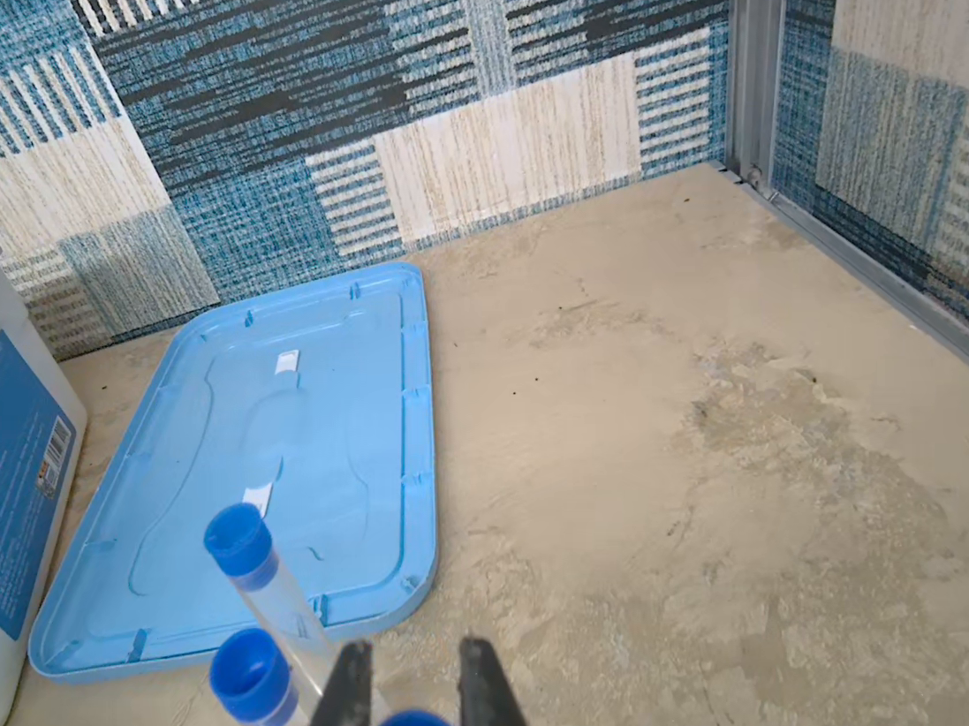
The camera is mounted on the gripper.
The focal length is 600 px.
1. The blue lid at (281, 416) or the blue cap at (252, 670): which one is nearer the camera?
blue cap
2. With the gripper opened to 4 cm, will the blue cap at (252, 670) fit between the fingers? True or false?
true
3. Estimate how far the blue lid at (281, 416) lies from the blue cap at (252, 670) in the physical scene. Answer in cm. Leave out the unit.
32.2
